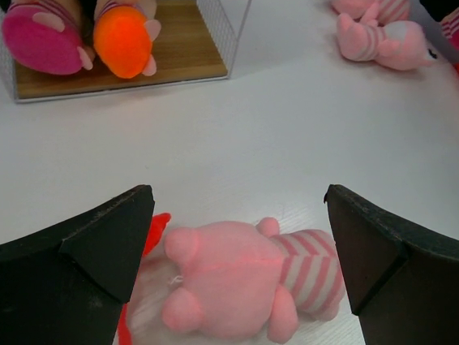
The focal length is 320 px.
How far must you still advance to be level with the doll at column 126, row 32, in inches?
10.3 inches.

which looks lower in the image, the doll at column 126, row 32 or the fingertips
The fingertips.

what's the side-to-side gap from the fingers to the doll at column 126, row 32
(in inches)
Left: 5.5 inches.

